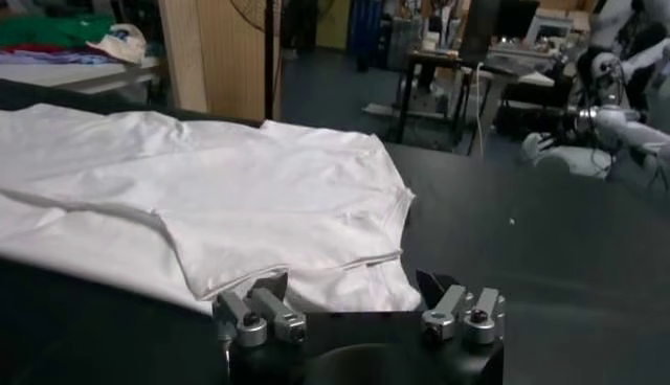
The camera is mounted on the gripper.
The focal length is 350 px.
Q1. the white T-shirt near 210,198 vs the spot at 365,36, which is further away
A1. Looks like the spot at 365,36.

